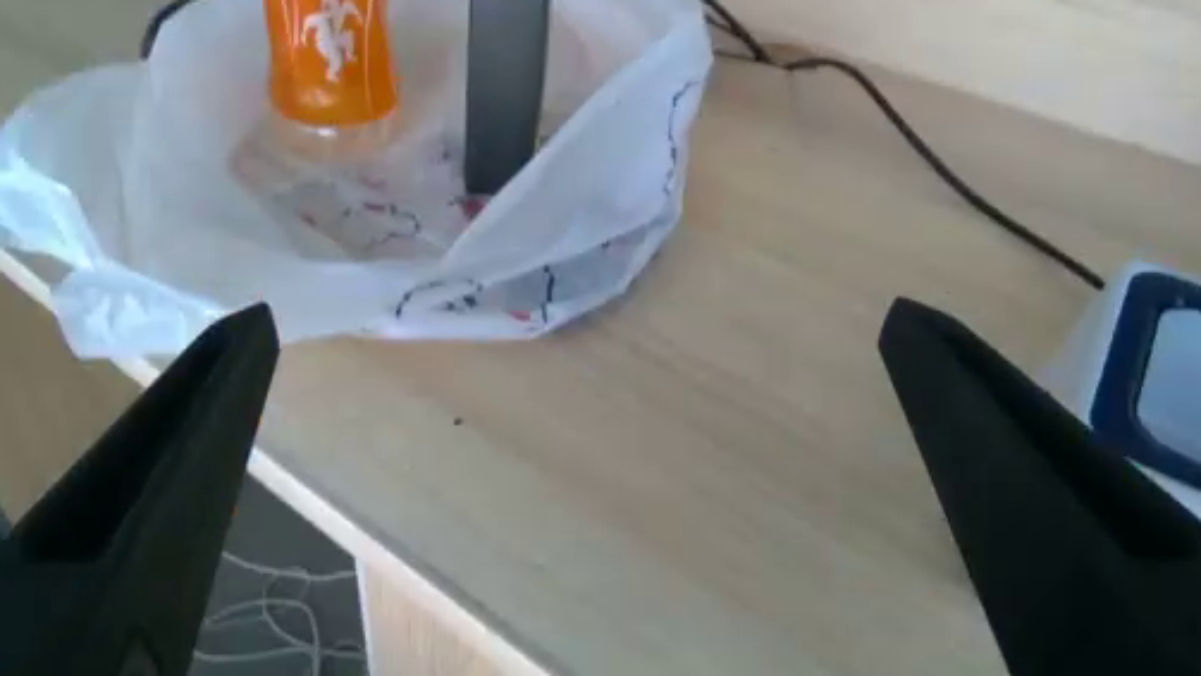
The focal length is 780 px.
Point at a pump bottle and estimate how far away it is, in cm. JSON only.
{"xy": [509, 48], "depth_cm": 31.0}
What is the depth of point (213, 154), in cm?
34.0
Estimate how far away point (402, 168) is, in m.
0.36
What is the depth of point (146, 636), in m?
0.08
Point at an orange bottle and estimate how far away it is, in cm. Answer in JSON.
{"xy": [333, 25], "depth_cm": 33.5}
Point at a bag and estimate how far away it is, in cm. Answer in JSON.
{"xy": [125, 213], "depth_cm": 27.5}
